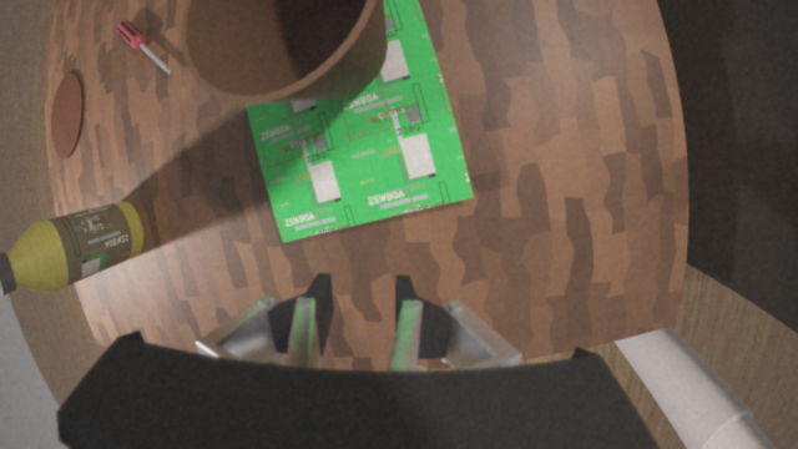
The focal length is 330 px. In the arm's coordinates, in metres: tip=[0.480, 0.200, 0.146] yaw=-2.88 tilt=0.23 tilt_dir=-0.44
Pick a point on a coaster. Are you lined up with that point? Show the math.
Coaster: pixel (67, 115)
Spot straight below the gripper: (392, 246)
Offset right in the picture ≈ -0.391 m
Offset up in the picture ≈ 0.122 m
Picture right, in the arm's axes = (cos(yaw), sin(yaw)) = (cos(-2.88), sin(-2.88)) = (-0.966, -0.259)
Picture up, in the arm's axes = (-sin(yaw), cos(yaw)) = (0.259, -0.966)
Move = offset right · picture right + offset up · picture up = -0.391 · (-0.966, -0.259) + 0.122 · (0.259, -0.966) = (0.409, -0.017) m
New position = tip + move = (0.480, 0.200) + (0.409, -0.017) = (0.889, 0.183) m
Length of the move = √(0.409² + (-0.017)²) = 0.409 m
Lined up (within 0.02 m)? 0.409 ≥ 0.02, so no
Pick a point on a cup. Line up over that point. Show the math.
Cup: pixel (283, 48)
Spot straight below the gripper: (392, 246)
Offset right in the picture ≈ -0.064 m
Offset up in the picture ≈ 0.122 m
Picture right, in the arm's axes = (cos(yaw), sin(yaw)) = (cos(-2.88), sin(-2.88)) = (-0.966, -0.259)
Picture up, in the arm's axes = (-sin(yaw), cos(yaw)) = (0.259, -0.966)
Move = offset right · picture right + offset up · picture up = -0.064 · (-0.966, -0.259) + 0.122 · (0.259, -0.966) = (0.093, -0.101) m
New position = tip + move = (0.480, 0.200) + (0.093, -0.101) = (0.573, 0.099) m
Length of the move = √(0.093² + (-0.101)²) = 0.137 m
Lined up before moving (within 0.02 m)? 0.137 ≥ 0.02, so no
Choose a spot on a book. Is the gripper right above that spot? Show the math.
Book: pixel (364, 142)
Spot straight below the gripper: (392, 246)
Offset right in the picture ≈ -0.016 m
Offset up in the picture ≈ 0.063 m
Picture right, in the arm's axes = (cos(yaw), sin(yaw)) = (cos(-2.88), sin(-2.88)) = (-0.966, -0.259)
Picture up, in the arm's axes = (-sin(yaw), cos(yaw)) = (0.259, -0.966)
Move = offset right · picture right + offset up · picture up = -0.016 · (-0.966, -0.259) + 0.063 · (0.259, -0.966) = (0.032, -0.057) m
New position = tip + move = (0.480, 0.200) + (0.032, -0.057) = (0.512, 0.143) m
Length of the move = √(0.032² + (-0.057)²) = 0.065 m
Lined up (within 0.02 m)? 0.065 ≥ 0.02, so no
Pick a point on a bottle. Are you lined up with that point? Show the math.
Bottle: pixel (71, 248)
Spot straight below the gripper: (392, 246)
Offset right in the picture ≈ -0.238 m
Offset up in the picture ≈ -0.002 m
Picture right, in the arm's axes = (cos(yaw), sin(yaw)) = (cos(-2.88), sin(-2.88)) = (-0.966, -0.259)
Picture up, in the arm's axes = (-sin(yaw), cos(yaw)) = (0.259, -0.966)
Move = offset right · picture right + offset up · picture up = -0.238 · (-0.966, -0.259) + (-0.002) · (0.259, -0.966) = (0.229, 0.064) m
New position = tip + move = (0.480, 0.200) + (0.229, 0.064) = (0.709, 0.264) m
Length of the move = √(0.229² + 0.064²) = 0.238 m
Lined up (within 0.02 m)? 0.238 ≥ 0.02, so no
